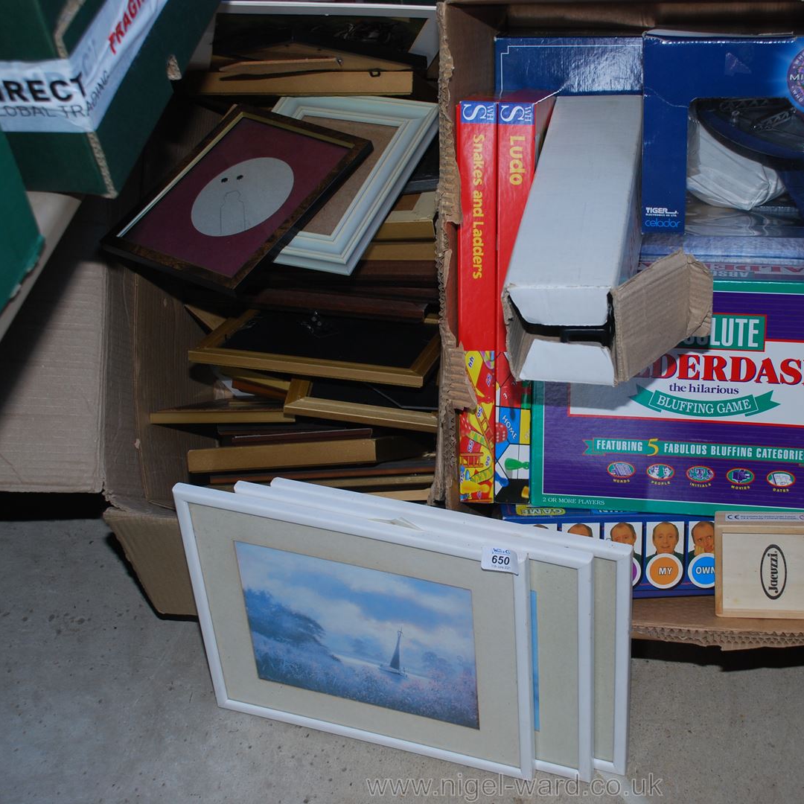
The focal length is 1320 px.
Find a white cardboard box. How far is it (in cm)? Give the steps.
Pixel: (590, 253)
Edges: (590, 97), (592, 383)
Size in the image = sqrt((592 - 590)^2 + (383 - 97)^2) = 286 px
Actual size: about 21.8 cm
Distance from the camera = focal length * actual size / size in the image = 1320 * 21.8 / 286 = 100.6 cm
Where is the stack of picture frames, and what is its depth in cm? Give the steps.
Pixel: (415, 627)
Edges: (187, 562), (627, 684)
Size in the image = sqrt((627 - 187)^2 + (684 - 562)^2) = 457 px
Actual size: about 39.7 cm
Distance from the camera = focal length * actual size / size in the image = 1320 * 39.7 / 457 = 114.7 cm
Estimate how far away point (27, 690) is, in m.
1.276
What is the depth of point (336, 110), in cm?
132.4
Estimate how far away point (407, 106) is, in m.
1.314
